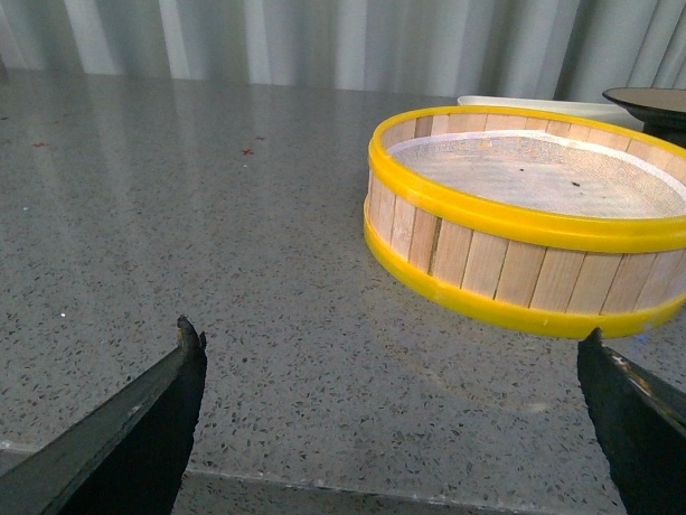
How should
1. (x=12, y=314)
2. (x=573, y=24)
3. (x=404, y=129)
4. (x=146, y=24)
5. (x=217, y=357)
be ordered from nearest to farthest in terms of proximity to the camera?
1. (x=217, y=357)
2. (x=12, y=314)
3. (x=404, y=129)
4. (x=573, y=24)
5. (x=146, y=24)

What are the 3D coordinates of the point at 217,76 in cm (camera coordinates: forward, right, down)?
(76.3, -21.4, -30.9)

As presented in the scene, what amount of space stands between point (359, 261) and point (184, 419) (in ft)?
0.679

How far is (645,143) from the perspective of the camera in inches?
13.00

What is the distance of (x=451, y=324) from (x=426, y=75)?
0.604 meters

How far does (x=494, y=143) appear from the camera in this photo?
39.1 cm

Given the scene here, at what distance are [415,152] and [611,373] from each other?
298mm

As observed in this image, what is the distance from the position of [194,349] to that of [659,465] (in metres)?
0.089

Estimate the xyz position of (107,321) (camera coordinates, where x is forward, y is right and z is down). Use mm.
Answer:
(229, -121, 33)

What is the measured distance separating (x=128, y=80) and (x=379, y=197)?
66.1cm

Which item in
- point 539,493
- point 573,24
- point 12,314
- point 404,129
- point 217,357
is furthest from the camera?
point 573,24

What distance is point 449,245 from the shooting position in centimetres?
23.2

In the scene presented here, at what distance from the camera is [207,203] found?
1.157 ft

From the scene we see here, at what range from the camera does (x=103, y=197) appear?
0.353 meters

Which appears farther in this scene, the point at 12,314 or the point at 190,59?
the point at 190,59

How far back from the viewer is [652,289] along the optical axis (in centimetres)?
22.2

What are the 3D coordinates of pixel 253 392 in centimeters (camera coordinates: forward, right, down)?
(19.4, -3.9, 5.9)

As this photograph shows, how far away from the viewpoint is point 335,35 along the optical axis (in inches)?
28.00

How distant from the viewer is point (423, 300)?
0.254 m

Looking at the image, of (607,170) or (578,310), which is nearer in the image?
(578,310)

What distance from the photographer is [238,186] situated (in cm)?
38.4

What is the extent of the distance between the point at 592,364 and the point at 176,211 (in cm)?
30.9

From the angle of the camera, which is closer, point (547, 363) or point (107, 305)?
point (547, 363)
